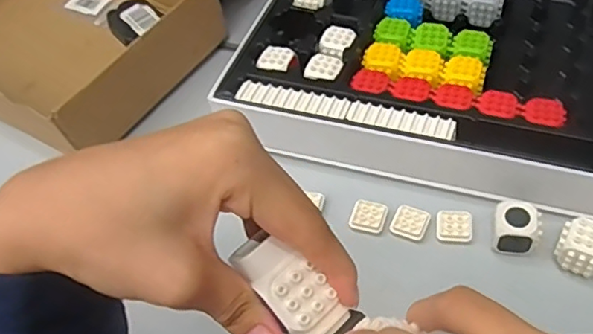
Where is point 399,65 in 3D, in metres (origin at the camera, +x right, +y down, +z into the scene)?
(0.094, -0.092, 0.503)

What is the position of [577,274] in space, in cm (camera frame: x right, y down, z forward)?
(20.7, 7.9, 38.8)

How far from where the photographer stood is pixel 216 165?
0.665 ft

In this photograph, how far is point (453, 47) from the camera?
0.506 metres

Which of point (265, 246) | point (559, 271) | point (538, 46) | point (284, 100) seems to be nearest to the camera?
point (265, 246)

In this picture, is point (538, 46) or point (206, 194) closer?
point (206, 194)

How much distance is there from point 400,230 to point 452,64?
16.2cm

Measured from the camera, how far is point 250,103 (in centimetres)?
48.5

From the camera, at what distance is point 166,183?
0.672ft

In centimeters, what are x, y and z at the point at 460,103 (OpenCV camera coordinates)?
(13.9, -5.4, 46.2)

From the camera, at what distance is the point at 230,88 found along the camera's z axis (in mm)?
499

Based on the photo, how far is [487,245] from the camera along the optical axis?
0.422m

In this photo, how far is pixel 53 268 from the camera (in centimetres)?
21.2

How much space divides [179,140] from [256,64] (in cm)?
32.2

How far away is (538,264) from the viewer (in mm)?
404

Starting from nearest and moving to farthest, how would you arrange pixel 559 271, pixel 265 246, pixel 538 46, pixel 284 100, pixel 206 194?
pixel 206 194 → pixel 265 246 → pixel 559 271 → pixel 284 100 → pixel 538 46

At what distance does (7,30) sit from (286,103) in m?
0.386

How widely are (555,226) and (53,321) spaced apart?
340 mm

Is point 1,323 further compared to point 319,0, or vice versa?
point 319,0

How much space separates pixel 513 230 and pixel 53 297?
0.301 metres

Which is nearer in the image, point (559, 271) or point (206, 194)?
point (206, 194)

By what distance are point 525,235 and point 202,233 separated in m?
0.269

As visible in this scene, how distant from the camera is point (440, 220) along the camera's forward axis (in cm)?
43.5
